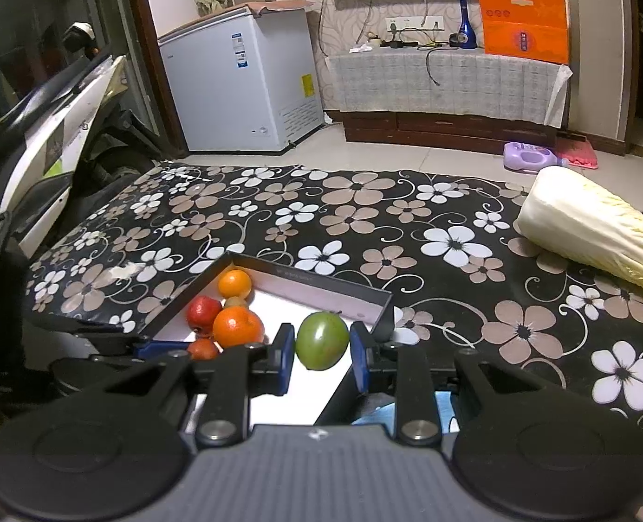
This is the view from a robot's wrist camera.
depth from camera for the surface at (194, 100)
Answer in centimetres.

189 centimetres.

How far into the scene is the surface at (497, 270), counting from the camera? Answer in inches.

12 inches.

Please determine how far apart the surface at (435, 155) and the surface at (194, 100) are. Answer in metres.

1.47 metres.

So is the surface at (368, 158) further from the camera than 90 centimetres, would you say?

Yes.

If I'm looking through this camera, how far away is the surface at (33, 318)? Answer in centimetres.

18 centimetres.

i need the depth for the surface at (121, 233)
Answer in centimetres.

50 centimetres.

